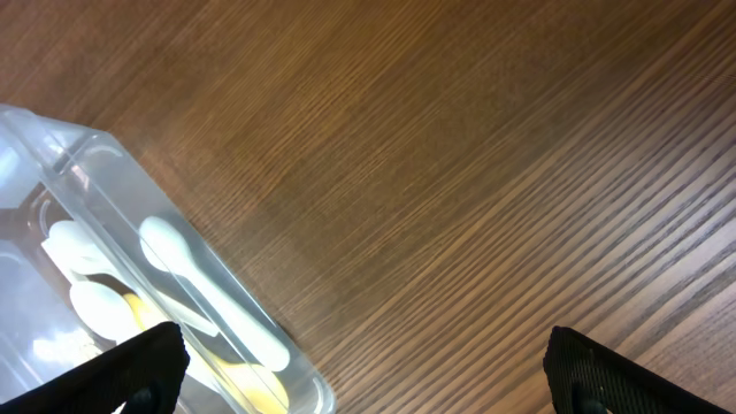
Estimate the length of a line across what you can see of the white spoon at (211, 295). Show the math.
True size ≈ 15.6 cm
Edge pixels: (141, 225), (284, 367)
Size in pixels = √((284 - 141)² + (367 - 225)²) = 202 px
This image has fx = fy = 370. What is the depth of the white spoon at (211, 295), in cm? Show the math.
Distance = focal length × true size / size in pixels = 370 × 15.6 / 202 = 28.6 cm
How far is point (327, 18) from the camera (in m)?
0.273
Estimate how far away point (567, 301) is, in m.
0.256
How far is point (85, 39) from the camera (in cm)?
30.1
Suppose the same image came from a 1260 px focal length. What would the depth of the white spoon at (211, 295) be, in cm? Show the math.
Distance = focal length × true size / size in pixels = 1260 × 15.6 / 202 = 97.3 cm
